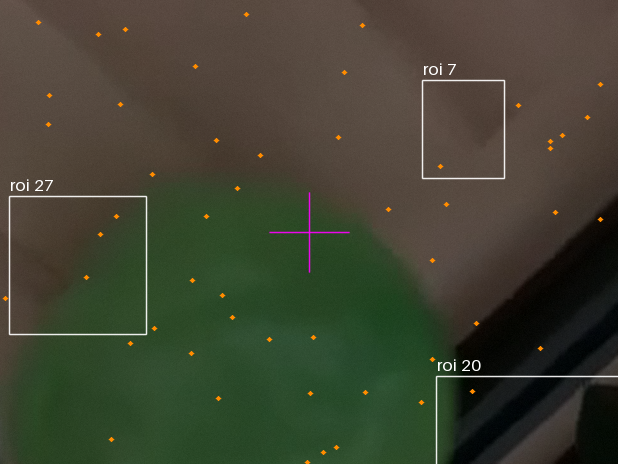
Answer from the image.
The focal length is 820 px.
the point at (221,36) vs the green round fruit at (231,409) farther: point at (221,36)
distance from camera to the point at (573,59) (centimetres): 19.3
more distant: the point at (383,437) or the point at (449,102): point at (449,102)
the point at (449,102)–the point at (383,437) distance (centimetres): 8.3
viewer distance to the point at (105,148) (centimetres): 16.9
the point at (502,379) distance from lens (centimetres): 20.6
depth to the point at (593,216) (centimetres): 20.9
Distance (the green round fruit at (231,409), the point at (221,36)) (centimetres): 7.8
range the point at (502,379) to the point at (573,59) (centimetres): 7.7
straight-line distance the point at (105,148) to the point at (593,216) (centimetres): 12.0
